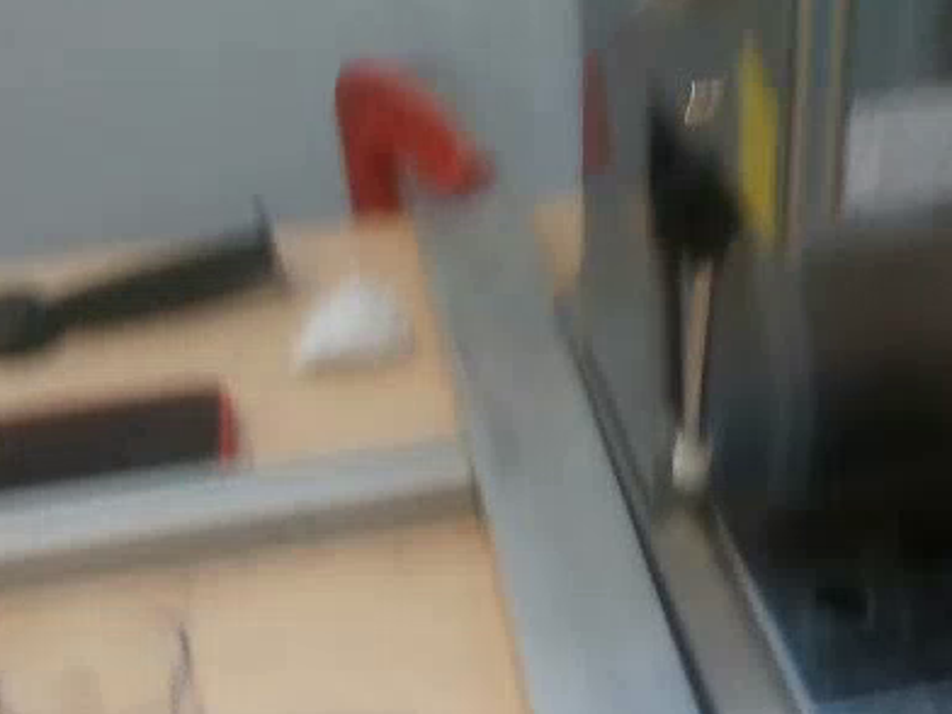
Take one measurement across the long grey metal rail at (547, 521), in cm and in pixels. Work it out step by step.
Real size ~ 5.1 cm
Edge pixels: (491, 535), (626, 504)
Size in pixels = sqrt((626 - 491)**2 + (535 - 504)**2) = 139 px
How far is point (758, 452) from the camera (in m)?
0.521
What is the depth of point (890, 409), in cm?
52.8
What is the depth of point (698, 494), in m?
0.518
